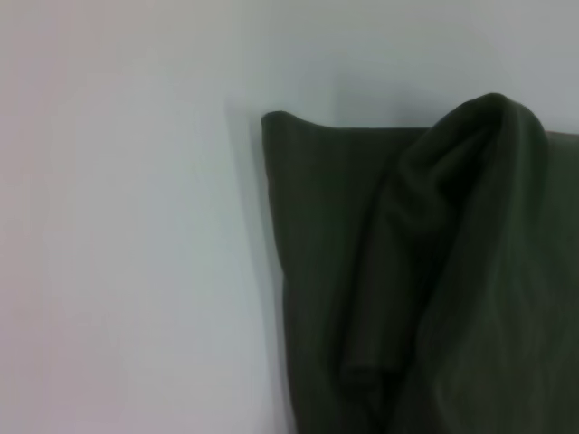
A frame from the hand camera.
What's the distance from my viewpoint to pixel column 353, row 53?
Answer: 9.9 inches.
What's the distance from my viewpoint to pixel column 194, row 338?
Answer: 7.4 inches.
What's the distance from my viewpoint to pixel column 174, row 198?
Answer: 7.8 inches.
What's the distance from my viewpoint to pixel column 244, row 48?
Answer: 9.0 inches.
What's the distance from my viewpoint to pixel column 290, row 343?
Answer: 7.9 inches.
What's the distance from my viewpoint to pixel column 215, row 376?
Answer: 7.4 inches.
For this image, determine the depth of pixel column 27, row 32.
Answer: 7.6 inches.
